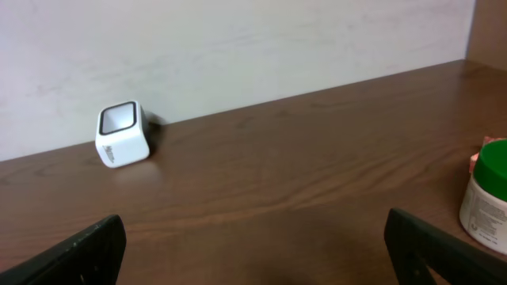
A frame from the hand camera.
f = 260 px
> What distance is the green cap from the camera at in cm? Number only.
21.3
